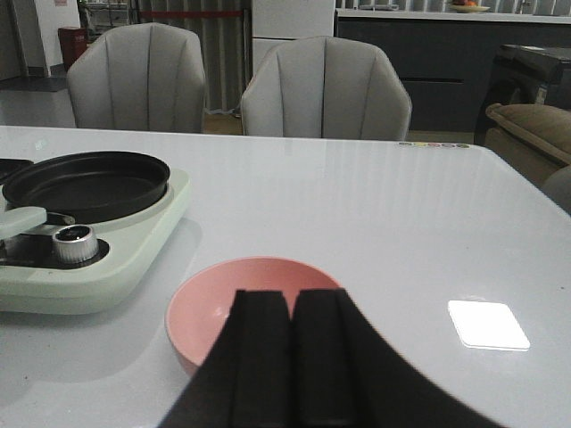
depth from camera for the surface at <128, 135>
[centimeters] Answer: 90.4
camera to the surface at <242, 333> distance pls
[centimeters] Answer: 9.5
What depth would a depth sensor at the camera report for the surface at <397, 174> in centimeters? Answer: 74.1
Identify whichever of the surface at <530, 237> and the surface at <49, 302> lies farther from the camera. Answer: surface at <530, 237>
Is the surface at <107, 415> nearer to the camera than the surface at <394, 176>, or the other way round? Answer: surface at <107, 415>
